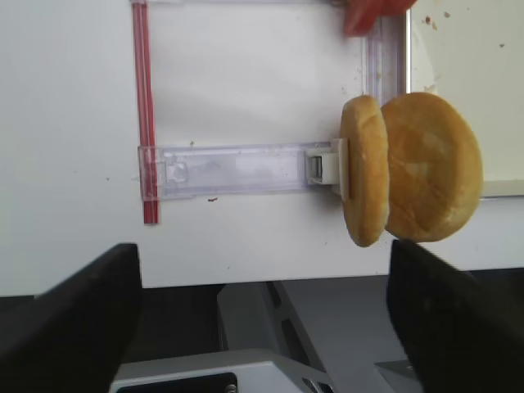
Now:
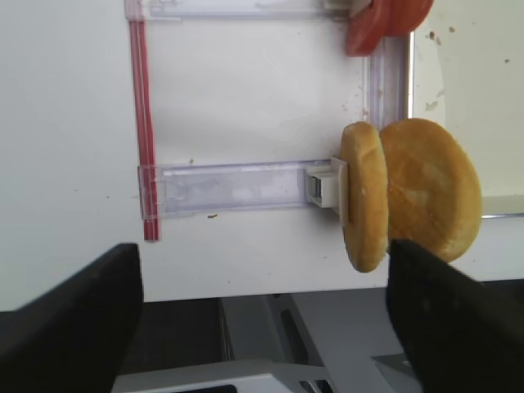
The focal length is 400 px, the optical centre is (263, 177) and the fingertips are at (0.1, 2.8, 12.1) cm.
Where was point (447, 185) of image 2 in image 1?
[447, 152]
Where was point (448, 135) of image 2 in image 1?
[447, 104]
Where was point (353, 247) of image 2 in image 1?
[354, 223]
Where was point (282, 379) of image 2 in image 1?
[283, 370]
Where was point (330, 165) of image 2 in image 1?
[330, 147]
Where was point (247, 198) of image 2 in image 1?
[248, 181]
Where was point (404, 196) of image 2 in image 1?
[404, 169]
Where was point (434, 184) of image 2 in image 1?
[434, 153]
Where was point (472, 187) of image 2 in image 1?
[473, 152]
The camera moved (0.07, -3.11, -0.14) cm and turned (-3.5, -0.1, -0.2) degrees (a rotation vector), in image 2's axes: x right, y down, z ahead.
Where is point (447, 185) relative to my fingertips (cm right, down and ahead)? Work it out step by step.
In image 1: (447, 152)
Lens distortion: small
Without the rotation = (447, 152) rotated by (3.5, 0.1, 0.2) degrees = (449, 128)
Disparity in y = 128 - 185 = -57 px
Pixels from centre = 128 - 177 = -49 px
Depth = (focal length * move down - pixels from centre * move ahead) / disparity = (400 * (-3.11) - (-49) * (-0.14)) / (-57) = (-1244 - 6.86) / (-57) = -1250.86 / (-57) = 21.9 cm
Right of the camera = (x - centre x) * depth / focal length = (447 - 263) * 21.9 / 400 = 10.1 cm
Down from the camera = (y - centre y) * depth / focal length = (185 - 177) * 21.9 / 400 = 0.4 cm
Offset = (right, down, depth) - fingertips = (10.1, 0.4, 21.9) - (0.1, 2.8, 12.1) = (10.0, -2.4, 9.8) cm
Between the fingers? no
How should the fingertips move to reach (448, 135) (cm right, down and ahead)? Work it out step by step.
In image 1: (447, 104)
Lens distortion: small
Without the rotation = (447, 104) rotated by (3.5, 0.1, 0.2) degrees = (451, 79)
Disparity in y = 79 - 135 = -56 px
Pixels from centre = 79 - 177 = -98 px
Depth = (focal length * move down - pixels from centre * move ahead) / disparity = (400 * (-3.11) - (-98) * (-0.14)) / (-56) = (-1244 - 13.72) / (-56) = -1257.72 / (-56) = 22.5 cm
Right of the camera = (x - centre x) * depth / focal length = (448 - 263) * 22.5 / 400 = 10.4 cm
Down from the camera = (y - centre y) * depth / focal length = (135 - 177) * 22.5 / 400 = -2.4 cm
Offset = (right, down, depth) - fingertips = (10.4, -2.4, 22.5) - (0.1, 2.8, 12.1) = (10.3, -5.2, 10.4) cm
Between the fingers? no
